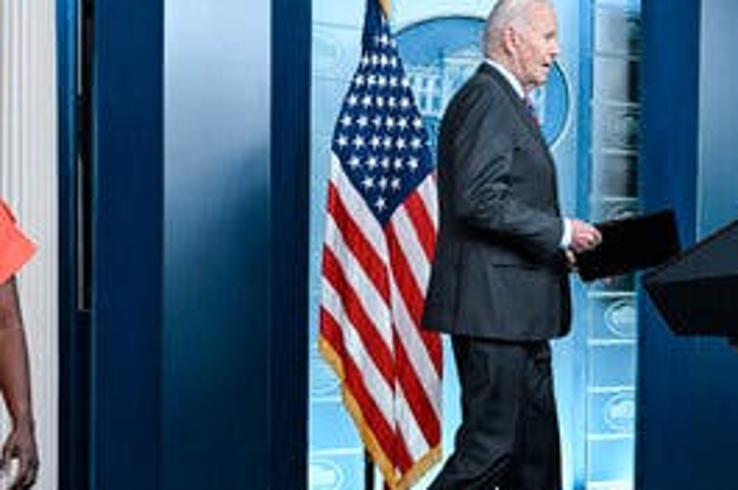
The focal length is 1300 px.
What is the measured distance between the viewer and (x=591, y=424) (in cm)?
498

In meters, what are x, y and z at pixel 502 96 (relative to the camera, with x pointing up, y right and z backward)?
(0.38, 0.35, -3.37)

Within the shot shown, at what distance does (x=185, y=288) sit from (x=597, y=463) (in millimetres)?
1844

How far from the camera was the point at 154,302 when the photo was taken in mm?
4103

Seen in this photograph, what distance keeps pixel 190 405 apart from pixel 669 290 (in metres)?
1.77

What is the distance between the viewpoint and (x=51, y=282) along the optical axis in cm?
395

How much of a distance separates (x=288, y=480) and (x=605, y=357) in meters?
1.44

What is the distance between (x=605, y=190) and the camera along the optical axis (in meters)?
5.07

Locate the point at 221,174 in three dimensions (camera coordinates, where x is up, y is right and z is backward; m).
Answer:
(0.22, -0.47, -4.15)

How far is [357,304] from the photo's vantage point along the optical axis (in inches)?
155

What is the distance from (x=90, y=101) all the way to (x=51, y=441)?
3.51 ft

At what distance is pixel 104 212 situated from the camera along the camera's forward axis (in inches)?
160

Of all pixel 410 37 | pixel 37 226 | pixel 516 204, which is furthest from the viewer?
pixel 410 37

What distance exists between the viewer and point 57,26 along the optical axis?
13.8 ft

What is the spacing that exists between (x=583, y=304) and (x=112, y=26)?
6.82 ft

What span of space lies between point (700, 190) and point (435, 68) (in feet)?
3.73

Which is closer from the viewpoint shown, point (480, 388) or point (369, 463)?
point (480, 388)

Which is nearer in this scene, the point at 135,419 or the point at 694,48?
the point at 135,419

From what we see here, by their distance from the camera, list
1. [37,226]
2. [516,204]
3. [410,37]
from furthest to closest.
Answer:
[410,37]
[37,226]
[516,204]

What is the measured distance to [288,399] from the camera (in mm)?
4310

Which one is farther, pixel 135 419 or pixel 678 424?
pixel 678 424

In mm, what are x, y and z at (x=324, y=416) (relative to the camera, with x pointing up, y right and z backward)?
(-602, -156, -4569)

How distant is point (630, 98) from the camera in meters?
5.12
